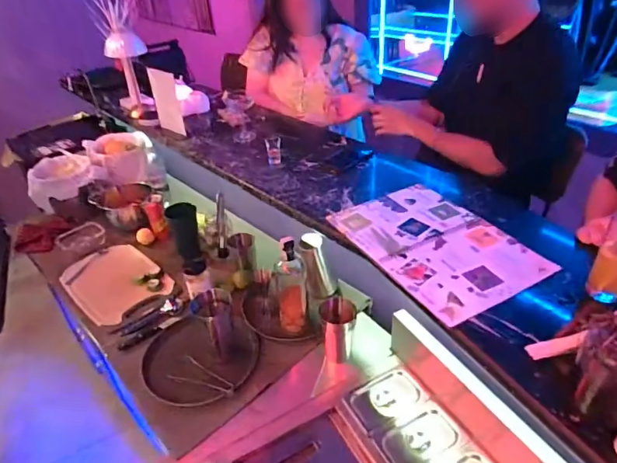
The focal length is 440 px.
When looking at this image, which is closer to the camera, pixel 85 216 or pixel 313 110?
pixel 85 216

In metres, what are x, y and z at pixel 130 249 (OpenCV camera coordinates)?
(-0.577, 0.059, 1.436)

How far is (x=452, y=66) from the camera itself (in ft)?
5.046

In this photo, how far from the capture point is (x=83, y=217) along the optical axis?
1.636m

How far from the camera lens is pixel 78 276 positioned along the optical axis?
4.485ft

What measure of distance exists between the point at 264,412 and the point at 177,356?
0.244 m

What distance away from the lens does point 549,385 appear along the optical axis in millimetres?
700

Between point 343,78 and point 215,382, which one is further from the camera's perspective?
point 343,78

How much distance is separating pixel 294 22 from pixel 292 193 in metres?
0.922

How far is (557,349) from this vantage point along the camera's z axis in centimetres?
66.8

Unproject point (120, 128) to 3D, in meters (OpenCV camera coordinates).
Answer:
(-0.816, -0.448, 1.931)

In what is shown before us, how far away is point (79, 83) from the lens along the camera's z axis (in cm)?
210.3

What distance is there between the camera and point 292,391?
103.1 cm

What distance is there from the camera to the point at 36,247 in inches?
59.95

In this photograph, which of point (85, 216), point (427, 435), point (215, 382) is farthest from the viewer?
point (85, 216)

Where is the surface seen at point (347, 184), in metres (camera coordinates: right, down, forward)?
(0.109, -0.130, 1.229)

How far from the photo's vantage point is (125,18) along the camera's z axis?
1724 mm

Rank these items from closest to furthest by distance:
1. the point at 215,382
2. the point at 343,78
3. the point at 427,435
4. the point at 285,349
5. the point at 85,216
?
1. the point at 427,435
2. the point at 215,382
3. the point at 285,349
4. the point at 85,216
5. the point at 343,78

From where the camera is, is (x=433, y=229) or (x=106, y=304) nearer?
(x=433, y=229)

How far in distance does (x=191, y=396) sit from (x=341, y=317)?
38.0 cm

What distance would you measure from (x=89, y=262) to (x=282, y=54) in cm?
107.4

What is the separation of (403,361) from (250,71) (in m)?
1.347

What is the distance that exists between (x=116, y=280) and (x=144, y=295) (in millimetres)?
122
